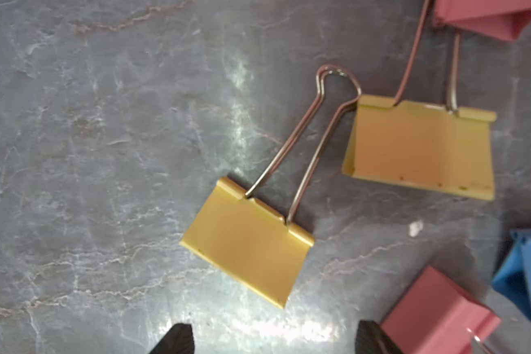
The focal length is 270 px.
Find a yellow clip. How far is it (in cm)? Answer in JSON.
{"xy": [252, 241], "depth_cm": 12.6}
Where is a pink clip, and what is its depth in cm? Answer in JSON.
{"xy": [431, 324], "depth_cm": 11.6}
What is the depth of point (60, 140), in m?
0.139
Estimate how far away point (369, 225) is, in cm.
12.9
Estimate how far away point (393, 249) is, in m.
0.130
